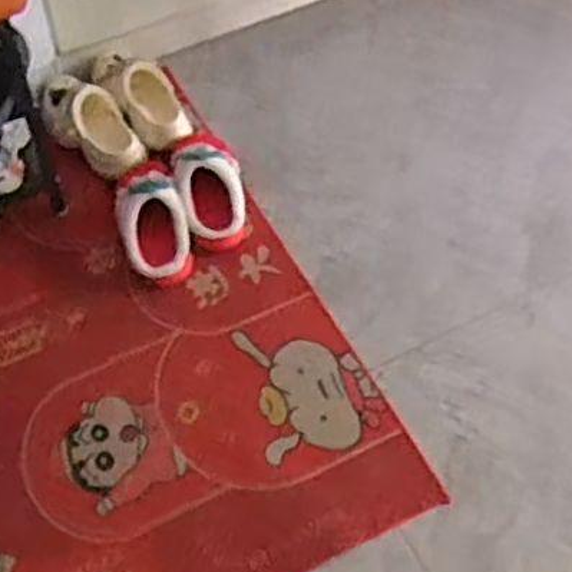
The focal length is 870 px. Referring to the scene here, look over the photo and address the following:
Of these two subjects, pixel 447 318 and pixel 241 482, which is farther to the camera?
pixel 447 318

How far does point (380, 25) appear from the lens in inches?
70.95

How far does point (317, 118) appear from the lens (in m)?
1.671

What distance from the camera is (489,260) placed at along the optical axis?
57.71 inches

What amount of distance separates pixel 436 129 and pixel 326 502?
77.0 cm

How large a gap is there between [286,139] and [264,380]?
0.525 metres

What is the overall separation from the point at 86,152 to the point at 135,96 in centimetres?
13.7

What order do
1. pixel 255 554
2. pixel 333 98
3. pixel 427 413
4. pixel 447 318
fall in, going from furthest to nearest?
pixel 333 98
pixel 447 318
pixel 427 413
pixel 255 554

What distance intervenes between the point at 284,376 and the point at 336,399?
0.288ft

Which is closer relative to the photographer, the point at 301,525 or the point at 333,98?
the point at 301,525

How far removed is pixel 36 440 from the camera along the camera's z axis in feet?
4.168

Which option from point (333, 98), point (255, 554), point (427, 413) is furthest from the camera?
point (333, 98)

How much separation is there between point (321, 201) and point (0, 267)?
55.7 cm

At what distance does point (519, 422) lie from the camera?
4.259ft

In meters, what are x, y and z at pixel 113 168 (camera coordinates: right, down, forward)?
(-0.304, -0.208, 1.527)

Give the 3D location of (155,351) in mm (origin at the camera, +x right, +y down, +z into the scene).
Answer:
(-203, 103, 1350)

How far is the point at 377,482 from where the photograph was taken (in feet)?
4.027

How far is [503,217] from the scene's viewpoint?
5.075 ft

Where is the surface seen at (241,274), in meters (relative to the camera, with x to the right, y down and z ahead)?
(-0.074, -0.019, 1.452)

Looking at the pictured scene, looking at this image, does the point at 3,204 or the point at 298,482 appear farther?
the point at 3,204

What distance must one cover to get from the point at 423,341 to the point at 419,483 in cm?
24.2

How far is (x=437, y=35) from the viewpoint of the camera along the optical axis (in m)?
1.810

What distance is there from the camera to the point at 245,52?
174.3cm
